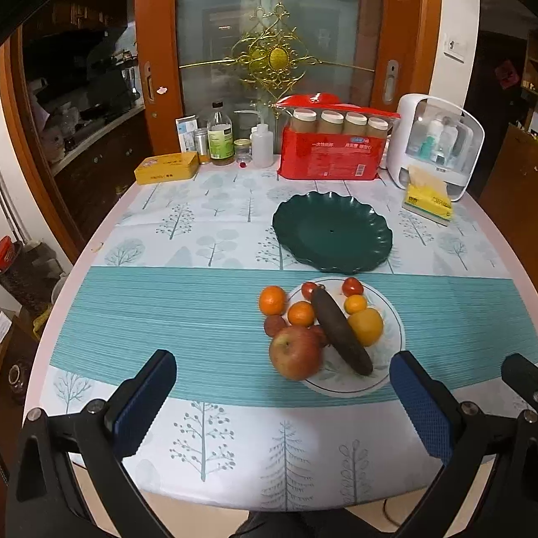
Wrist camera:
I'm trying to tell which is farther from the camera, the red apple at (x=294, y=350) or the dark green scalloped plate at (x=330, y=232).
the dark green scalloped plate
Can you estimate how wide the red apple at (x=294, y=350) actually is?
0.060m
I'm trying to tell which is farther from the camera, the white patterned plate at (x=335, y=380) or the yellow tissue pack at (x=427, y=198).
the yellow tissue pack
